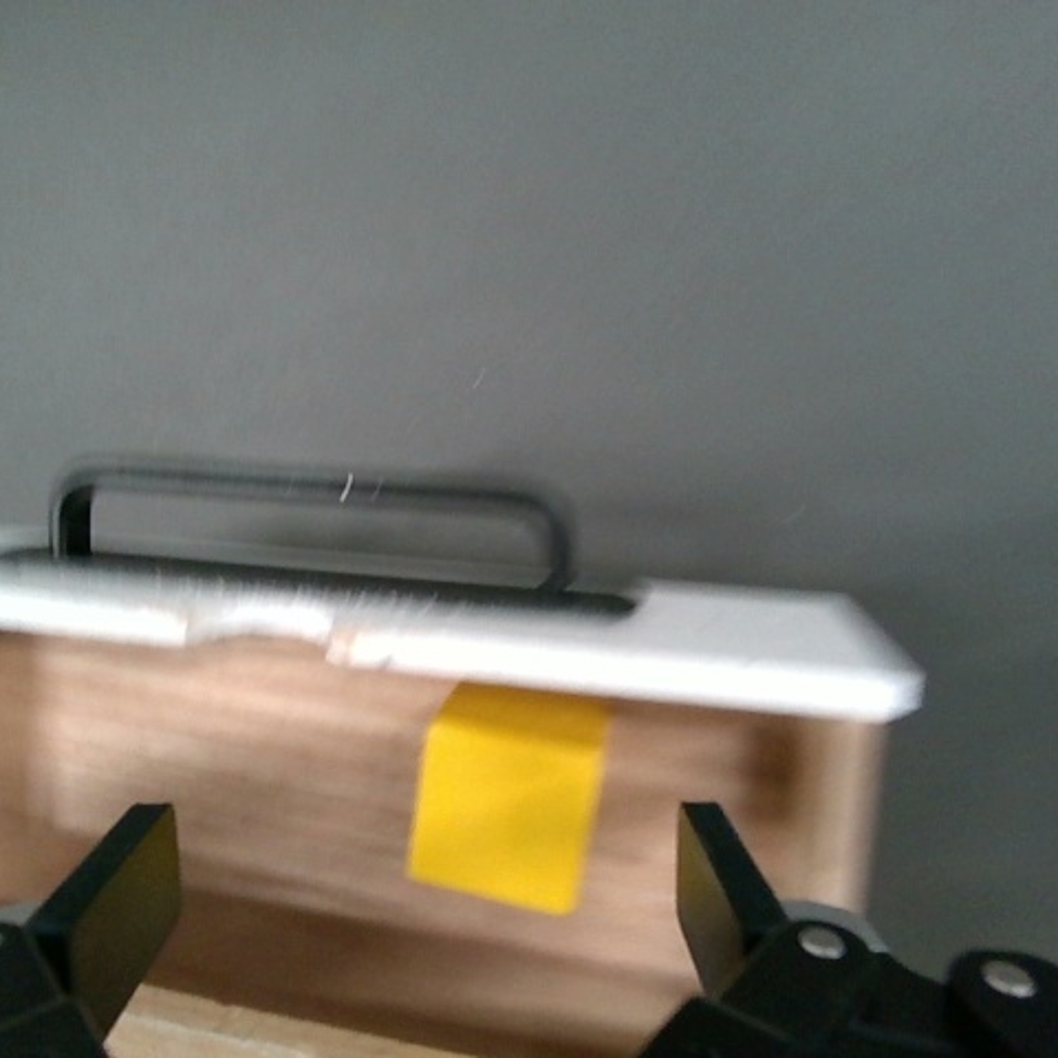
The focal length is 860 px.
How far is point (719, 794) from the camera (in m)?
0.28
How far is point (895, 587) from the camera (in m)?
0.37
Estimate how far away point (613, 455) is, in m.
0.38
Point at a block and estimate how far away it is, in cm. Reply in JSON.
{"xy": [510, 796], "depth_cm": 23.6}
